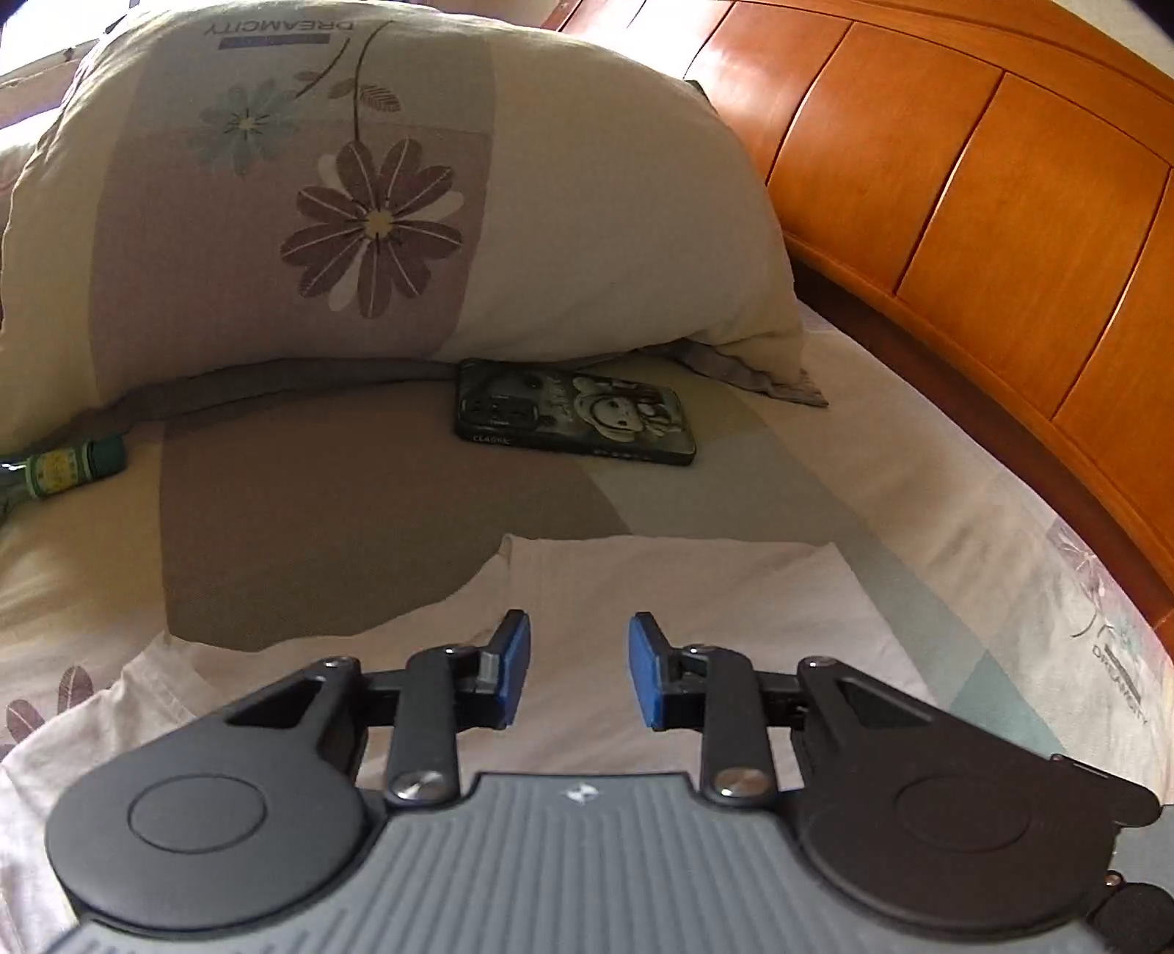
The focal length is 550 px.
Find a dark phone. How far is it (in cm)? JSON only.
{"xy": [515, 405], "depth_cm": 34.1}
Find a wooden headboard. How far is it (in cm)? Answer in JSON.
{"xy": [968, 164], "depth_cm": 45.2}
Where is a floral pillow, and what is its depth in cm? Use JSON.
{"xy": [246, 183], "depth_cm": 22.3}
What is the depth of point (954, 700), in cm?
25.1
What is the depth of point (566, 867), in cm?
4.6
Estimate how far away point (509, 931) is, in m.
0.04
